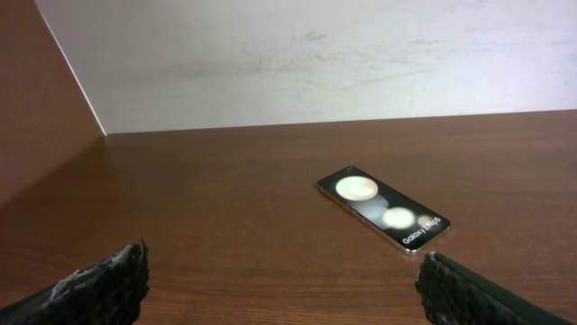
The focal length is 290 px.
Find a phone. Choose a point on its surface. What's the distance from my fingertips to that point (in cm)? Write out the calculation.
Where the fingertips would meet: pixel (286, 266), depth ≈ 9.5 cm
Phone: pixel (399, 218), depth ≈ 34.3 cm
Ahead = object depth - fingertip depth = 34.3 - 9.5 = 24.8 cm
Right of the fingertips ≈ 13.1 cm
Down from the fingertips ≈ 3.1 cm
Straight-line distance = √(ahead² + right² + down²) = √(24.8² + 13.1² + 3.1²) = 28.2 cm
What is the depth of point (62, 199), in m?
0.47
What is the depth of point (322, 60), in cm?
56.1
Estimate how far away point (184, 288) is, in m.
0.30
